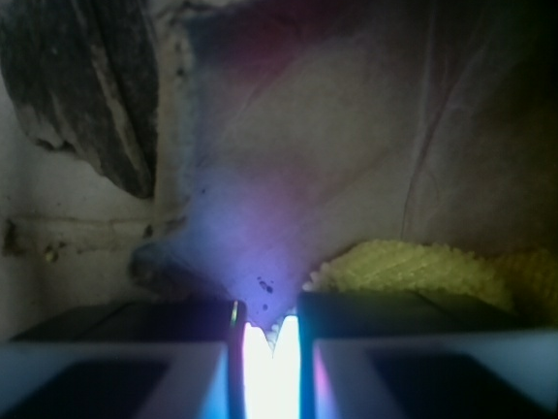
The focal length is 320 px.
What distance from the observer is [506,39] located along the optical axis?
6.5 cm

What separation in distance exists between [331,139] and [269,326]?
1.66 inches

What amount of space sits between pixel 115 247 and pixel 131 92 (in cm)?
3.0

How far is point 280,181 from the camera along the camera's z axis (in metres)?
0.063

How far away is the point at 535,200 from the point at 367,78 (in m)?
0.049

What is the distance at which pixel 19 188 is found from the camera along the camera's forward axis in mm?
54

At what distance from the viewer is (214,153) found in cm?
6.0

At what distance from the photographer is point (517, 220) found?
0.239 ft

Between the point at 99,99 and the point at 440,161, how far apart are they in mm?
68

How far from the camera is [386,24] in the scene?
0.204 feet

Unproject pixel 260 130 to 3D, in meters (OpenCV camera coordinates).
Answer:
(-0.003, -0.015, 0.060)

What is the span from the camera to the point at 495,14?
0.207ft

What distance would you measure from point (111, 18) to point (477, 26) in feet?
0.230

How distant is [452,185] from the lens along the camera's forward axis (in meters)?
0.072

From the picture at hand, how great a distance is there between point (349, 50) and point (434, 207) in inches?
1.53

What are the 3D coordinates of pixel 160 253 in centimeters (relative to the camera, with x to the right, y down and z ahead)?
(-2.3, 0.9, 6.1)

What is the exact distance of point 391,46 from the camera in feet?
0.209

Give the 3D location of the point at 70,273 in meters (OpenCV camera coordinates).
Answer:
(-0.041, 0.013, 0.059)
